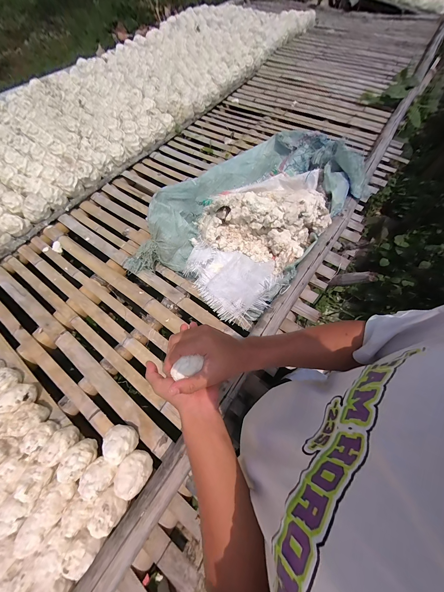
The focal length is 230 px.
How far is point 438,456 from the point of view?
146 millimetres

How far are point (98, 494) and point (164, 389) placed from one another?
31.8cm

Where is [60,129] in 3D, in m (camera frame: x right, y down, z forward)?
(-0.809, -0.837, 1.163)

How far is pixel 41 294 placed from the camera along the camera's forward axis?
0.78 m

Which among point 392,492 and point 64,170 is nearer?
point 392,492

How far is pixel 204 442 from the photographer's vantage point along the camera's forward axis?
1.075 ft

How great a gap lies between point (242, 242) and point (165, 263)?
278 mm

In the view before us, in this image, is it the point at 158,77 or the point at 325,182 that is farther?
the point at 158,77

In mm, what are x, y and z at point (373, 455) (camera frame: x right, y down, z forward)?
(111, 116, 169)

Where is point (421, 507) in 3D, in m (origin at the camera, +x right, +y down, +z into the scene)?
(0.115, 0.122, 0.133)

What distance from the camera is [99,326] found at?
70.2cm

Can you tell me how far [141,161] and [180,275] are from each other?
737mm

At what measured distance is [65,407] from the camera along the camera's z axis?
0.61 m

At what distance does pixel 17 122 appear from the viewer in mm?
1190

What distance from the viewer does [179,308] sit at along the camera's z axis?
28.94 inches

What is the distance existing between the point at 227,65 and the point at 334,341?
1.93 metres

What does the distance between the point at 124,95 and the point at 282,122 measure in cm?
92.0

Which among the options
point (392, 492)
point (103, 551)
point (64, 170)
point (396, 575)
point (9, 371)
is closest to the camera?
point (396, 575)

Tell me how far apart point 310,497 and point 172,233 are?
28.78 inches

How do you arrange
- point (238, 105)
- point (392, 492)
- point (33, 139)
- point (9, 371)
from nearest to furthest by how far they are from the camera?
point (392, 492) < point (9, 371) < point (33, 139) < point (238, 105)

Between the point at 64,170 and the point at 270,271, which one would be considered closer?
the point at 270,271

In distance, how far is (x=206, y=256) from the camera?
2.500ft

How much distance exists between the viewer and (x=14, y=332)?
0.71 m
